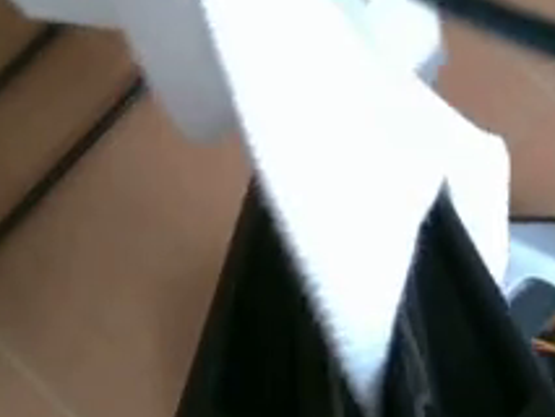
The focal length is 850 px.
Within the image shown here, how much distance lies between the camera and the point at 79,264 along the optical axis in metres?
1.256

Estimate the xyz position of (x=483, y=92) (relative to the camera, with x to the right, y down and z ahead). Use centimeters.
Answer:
(30.3, -17.3, 127.0)

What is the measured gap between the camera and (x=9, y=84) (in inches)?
50.81

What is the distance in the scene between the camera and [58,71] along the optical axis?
1294 mm

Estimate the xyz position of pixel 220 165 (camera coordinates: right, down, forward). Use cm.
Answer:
(-8.6, -6.5, 127.0)

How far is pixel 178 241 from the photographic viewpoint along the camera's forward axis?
49.41 inches

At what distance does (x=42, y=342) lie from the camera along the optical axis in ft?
4.072

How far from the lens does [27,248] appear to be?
1261 millimetres

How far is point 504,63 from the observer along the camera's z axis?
1.276 meters

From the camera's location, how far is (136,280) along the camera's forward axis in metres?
1.250

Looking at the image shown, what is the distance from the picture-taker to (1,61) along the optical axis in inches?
51.18
